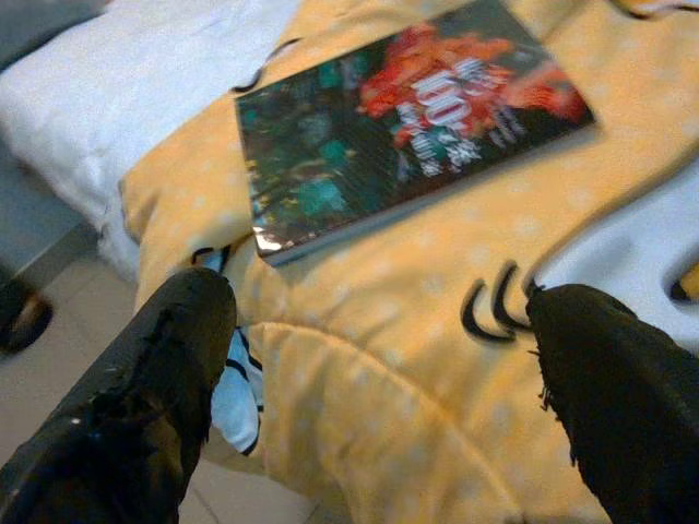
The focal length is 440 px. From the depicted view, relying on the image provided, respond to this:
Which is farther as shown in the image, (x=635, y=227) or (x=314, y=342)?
(x=314, y=342)

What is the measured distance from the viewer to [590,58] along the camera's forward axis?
0.256m

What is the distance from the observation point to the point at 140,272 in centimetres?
32.8

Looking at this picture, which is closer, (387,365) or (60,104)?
(387,365)

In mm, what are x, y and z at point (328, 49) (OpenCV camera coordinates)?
(-14, -159, 335)

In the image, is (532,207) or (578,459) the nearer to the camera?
(578,459)

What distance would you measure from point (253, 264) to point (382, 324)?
4.03 inches

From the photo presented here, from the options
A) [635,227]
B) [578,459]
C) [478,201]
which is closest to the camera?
[578,459]

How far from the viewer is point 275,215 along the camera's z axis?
0.269 meters

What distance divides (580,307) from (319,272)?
0.594 ft

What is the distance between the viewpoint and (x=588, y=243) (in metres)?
0.190

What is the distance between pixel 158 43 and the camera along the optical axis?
73.9cm

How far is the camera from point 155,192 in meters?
0.377

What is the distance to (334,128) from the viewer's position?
0.938 ft

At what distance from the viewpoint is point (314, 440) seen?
0.261m

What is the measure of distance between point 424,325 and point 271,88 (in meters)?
0.213

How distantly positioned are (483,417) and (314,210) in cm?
14.4

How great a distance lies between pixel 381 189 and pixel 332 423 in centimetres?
13.2

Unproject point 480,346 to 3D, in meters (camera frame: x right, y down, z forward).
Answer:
(0.058, 0.038, 0.195)

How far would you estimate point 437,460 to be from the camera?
0.197m

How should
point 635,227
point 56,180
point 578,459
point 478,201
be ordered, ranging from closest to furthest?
point 578,459 < point 635,227 < point 478,201 < point 56,180

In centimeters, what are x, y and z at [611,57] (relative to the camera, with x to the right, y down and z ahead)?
(15.0, -11.5, 25.0)
